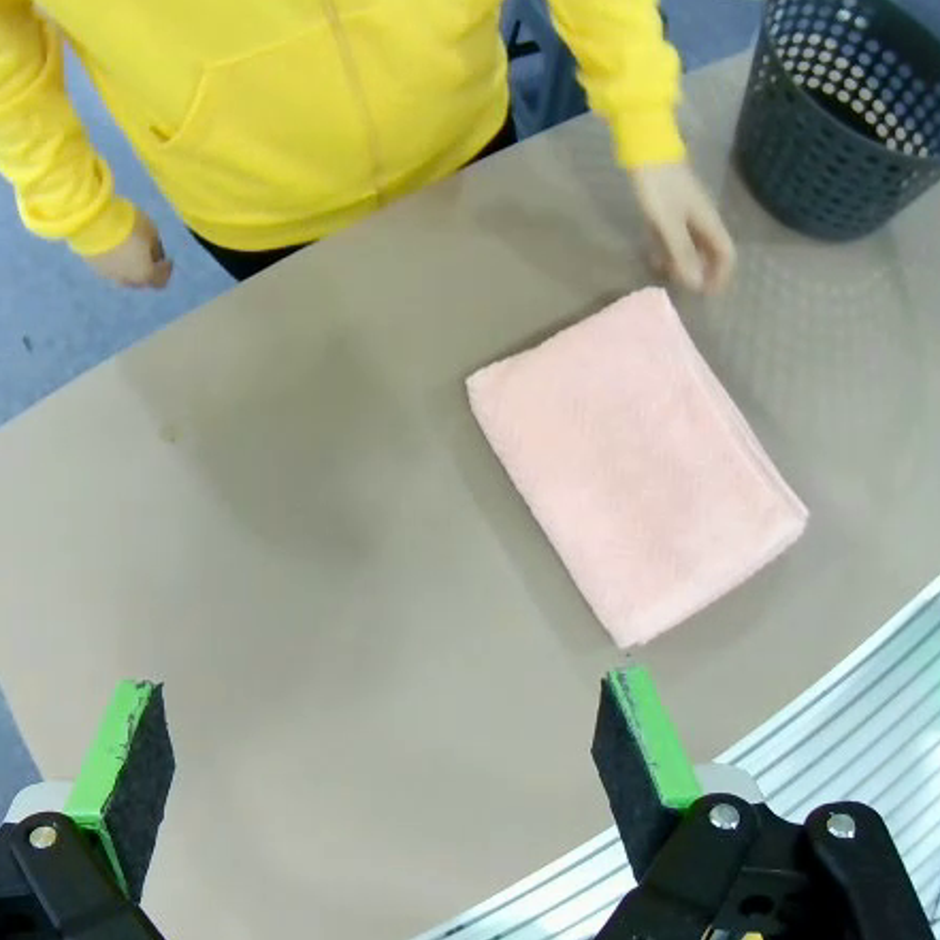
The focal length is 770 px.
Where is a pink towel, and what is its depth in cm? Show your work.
Pixel: (655, 493)
Edge pixels: (554, 335), (721, 595)
Span in the image = √((721 - 554)² + (595 - 335)²) = 309 px
True span ≈ 25.1 cm
Depth = focal length · true span / span in the image = 770 · 25.1 / 309 = 62.5 cm
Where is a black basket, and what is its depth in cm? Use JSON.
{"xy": [860, 114], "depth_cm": 69.5}
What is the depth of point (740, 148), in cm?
70.0
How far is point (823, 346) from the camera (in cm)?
67.7
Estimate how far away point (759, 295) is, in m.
0.69
